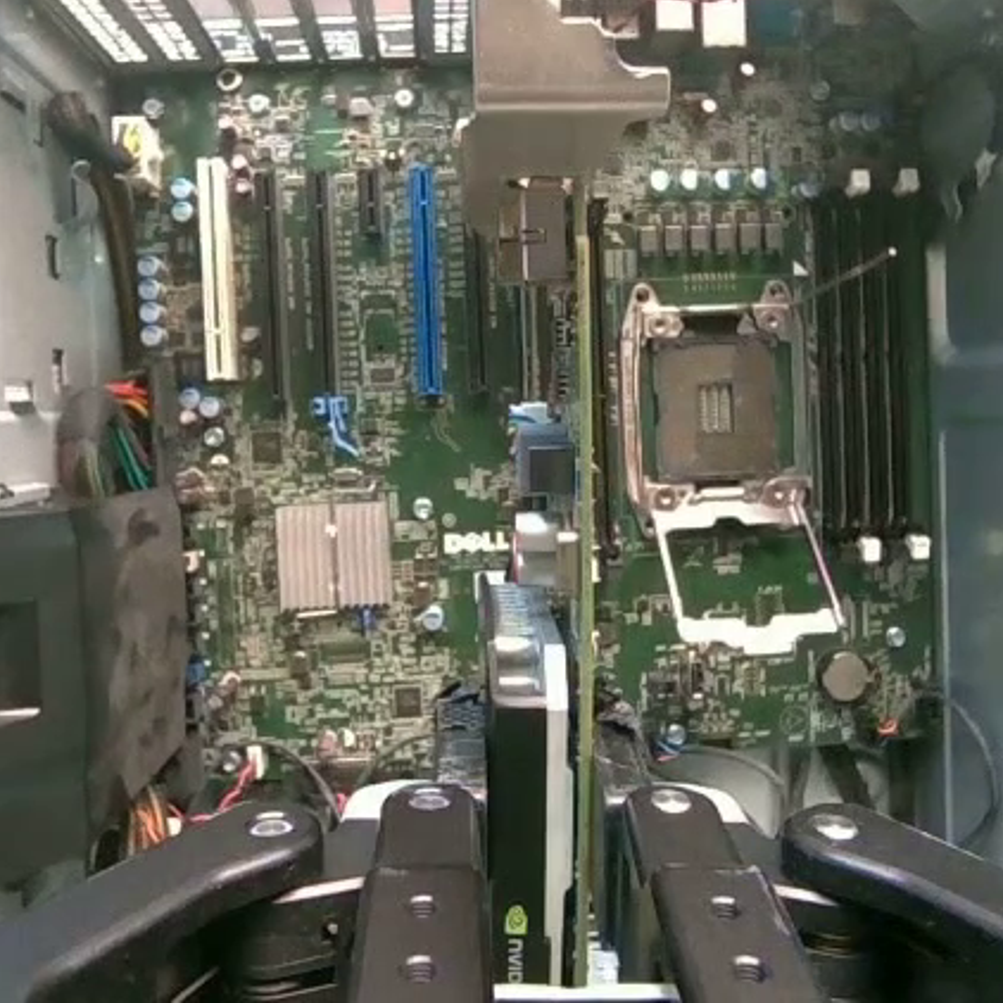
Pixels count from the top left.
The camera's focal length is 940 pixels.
### Suppose another picture is butted against this photo's left edge. Is the square CPU socket nearer that shared border than the opposite edge? Return JSON.
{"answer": "no"}

### If this photo were cut into a left photo and a right photo, which one, right or left, would the square CPU socket mostly fit into? Return JSON.
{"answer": "right"}

